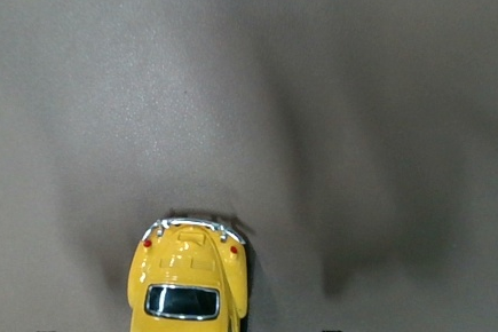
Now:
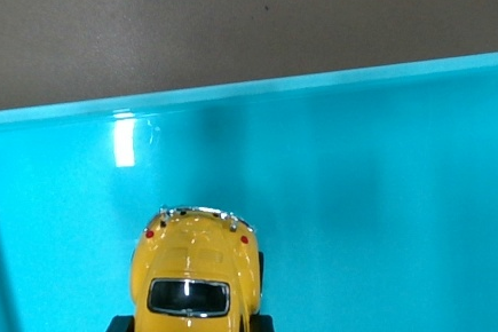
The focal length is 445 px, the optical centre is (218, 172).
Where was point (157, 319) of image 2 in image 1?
moved
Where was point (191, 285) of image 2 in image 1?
moved
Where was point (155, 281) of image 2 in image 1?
moved
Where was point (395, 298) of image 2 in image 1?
out of view
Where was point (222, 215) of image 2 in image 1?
moved
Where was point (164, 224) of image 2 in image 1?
moved
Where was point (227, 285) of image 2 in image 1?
moved
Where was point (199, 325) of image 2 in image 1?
moved
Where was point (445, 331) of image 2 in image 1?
out of view
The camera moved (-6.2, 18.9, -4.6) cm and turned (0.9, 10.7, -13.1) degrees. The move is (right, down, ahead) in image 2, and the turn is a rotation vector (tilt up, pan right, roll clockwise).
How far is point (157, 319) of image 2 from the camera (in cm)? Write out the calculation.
In image 1: it moved, so can't triangulate
Estimated depth ~ 13.8 cm
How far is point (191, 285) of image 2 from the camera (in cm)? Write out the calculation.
In image 1: it moved, so can't triangulate
Estimated depth ~ 13.9 cm
